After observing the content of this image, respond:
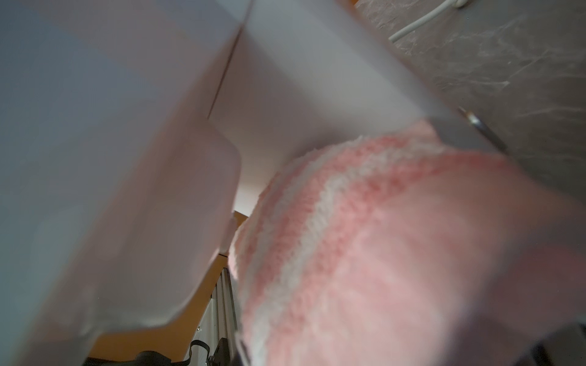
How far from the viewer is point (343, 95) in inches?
2.38

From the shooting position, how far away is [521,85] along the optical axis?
13.1 centimetres

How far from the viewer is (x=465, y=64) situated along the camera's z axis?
173mm

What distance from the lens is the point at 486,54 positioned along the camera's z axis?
16.0 cm

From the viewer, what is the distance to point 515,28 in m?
0.149

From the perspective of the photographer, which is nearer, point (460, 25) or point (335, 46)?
point (335, 46)

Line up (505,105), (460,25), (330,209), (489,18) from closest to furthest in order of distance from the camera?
1. (330,209)
2. (505,105)
3. (489,18)
4. (460,25)

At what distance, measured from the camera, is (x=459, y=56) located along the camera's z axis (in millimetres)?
182

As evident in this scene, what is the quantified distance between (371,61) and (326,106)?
0.016 metres

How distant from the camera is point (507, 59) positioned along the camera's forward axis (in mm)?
145

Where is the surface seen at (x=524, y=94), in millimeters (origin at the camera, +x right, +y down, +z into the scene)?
(148, -49, 128)

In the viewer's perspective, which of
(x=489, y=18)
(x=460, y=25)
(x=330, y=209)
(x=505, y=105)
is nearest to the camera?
(x=330, y=209)

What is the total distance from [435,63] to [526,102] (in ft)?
0.328

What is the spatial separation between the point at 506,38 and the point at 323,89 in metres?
0.191

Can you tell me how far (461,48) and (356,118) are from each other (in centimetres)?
20.3

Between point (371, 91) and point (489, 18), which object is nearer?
point (371, 91)

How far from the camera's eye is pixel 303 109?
0.218 feet

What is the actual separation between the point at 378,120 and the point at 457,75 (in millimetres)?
177

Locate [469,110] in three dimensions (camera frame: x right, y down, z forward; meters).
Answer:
(0.137, -0.048, 0.154)

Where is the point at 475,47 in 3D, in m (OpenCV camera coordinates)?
(0.159, -0.103, 0.172)

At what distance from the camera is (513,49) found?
0.473 feet

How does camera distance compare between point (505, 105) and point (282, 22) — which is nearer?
point (282, 22)

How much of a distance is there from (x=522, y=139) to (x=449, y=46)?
0.125 m
